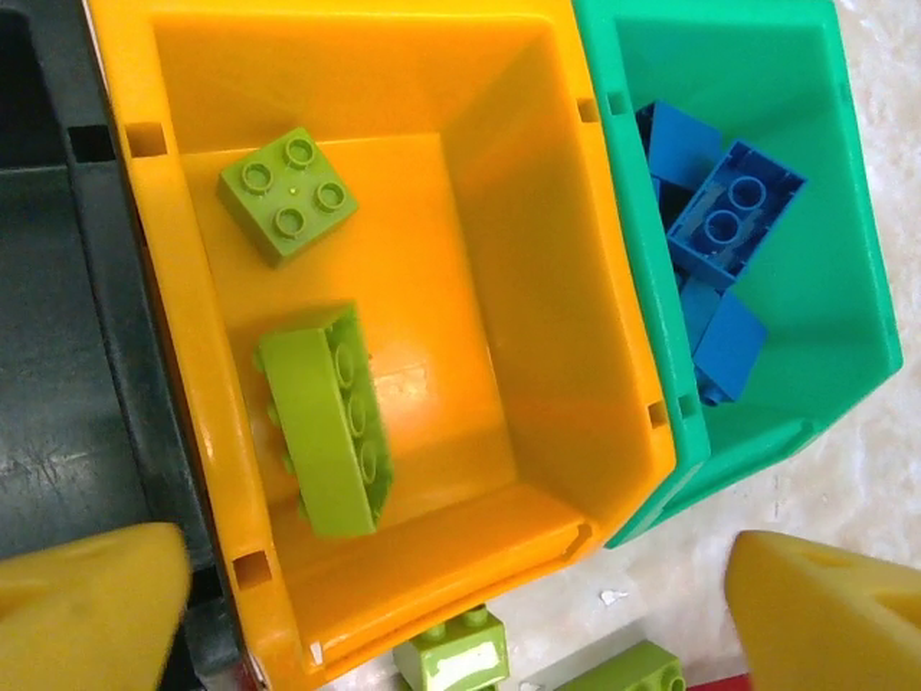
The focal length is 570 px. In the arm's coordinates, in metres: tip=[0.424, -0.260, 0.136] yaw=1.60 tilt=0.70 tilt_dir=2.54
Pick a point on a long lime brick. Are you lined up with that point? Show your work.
Long lime brick: at (328, 418)
Where the gripper would land if lowered straight down: (337, 491)
Offset right in the image ≈ -0.004 m
Offset up in the image ≈ 0.020 m
Image right, in the arm's axes = (cos(yaw), sin(yaw)) = (cos(1.60), sin(1.60)) = (-0.029, 1.000)
Image up, in the arm's axes = (-sin(yaw), cos(yaw)) = (-1.000, -0.029)
Move = offset right * image right + offset up * image up = -0.004 * (-0.029, 1.000) + 0.020 * (-1.000, -0.029) = (-0.020, -0.005) m
Goal = tip + move = (0.424, -0.260) + (-0.020, -0.005) = (0.404, -0.265) m
Length of the move = sqrt((-0.020)^2 + (-0.005)^2) = 0.021 m
Lined up (within 0.02 m)? 0.021 >= 0.02, so no
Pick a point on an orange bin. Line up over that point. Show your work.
Orange bin: at (554, 288)
Where the gripper would land if lowered straight down: (337, 491)
Offset right in the image ≈ 0.065 m
Offset up in the image ≈ 0.061 m
Image right, in the arm's axes = (cos(yaw), sin(yaw)) = (cos(1.60), sin(1.60)) = (-0.029, 1.000)
Image up, in the arm's axes = (-sin(yaw), cos(yaw)) = (-1.000, -0.029)
Move = offset right * image right + offset up * image up = 0.065 * (-0.029, 1.000) + 0.061 * (-1.000, -0.029) = (-0.063, 0.063) m
Goal = tip + move = (0.424, -0.260) + (-0.063, 0.063) = (0.361, -0.197) m
Length of the move = sqrt((-0.063)^2 + 0.063^2) = 0.089 m
Lined up before moving (within 0.02 m)? 0.089 >= 0.02, so no
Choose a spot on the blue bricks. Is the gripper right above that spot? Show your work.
Blue bricks: at (727, 209)
Where the gripper would land if lowered straight down: (337, 491)
Offset right in the image ≈ 0.145 m
Offset up in the image ≈ 0.100 m
Image right, in the arm's axes = (cos(yaw), sin(yaw)) = (cos(1.60), sin(1.60)) = (-0.029, 1.000)
Image up, in the arm's axes = (-sin(yaw), cos(yaw)) = (-1.000, -0.029)
Move = offset right * image right + offset up * image up = 0.145 * (-0.029, 1.000) + 0.100 * (-1.000, -0.029) = (-0.104, 0.142) m
Goal = tip + move = (0.424, -0.260) + (-0.104, 0.142) = (0.320, -0.118) m
Length of the move = sqrt((-0.104)^2 + 0.142^2) = 0.176 m
Lined up (within 0.02 m)? 0.176 >= 0.02, so no
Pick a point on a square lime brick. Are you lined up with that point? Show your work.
Square lime brick: at (288, 192)
Where the gripper would land if lowered straight down: (337, 491)
Offset right in the image ≈ -0.013 m
Offset up in the image ≈ 0.090 m
Image right, in the arm's axes = (cos(yaw), sin(yaw)) = (cos(1.60), sin(1.60)) = (-0.029, 1.000)
Image up, in the arm's axes = (-sin(yaw), cos(yaw)) = (-1.000, -0.029)
Move = offset right * image right + offset up * image up = -0.013 * (-0.029, 1.000) + 0.090 * (-1.000, -0.029) = (-0.090, -0.016) m
Goal = tip + move = (0.424, -0.260) + (-0.090, -0.016) = (0.334, -0.276) m
Length of the move = sqrt((-0.090)^2 + (-0.016)^2) = 0.091 m
Lined up (within 0.02 m)? 0.091 >= 0.02, so no
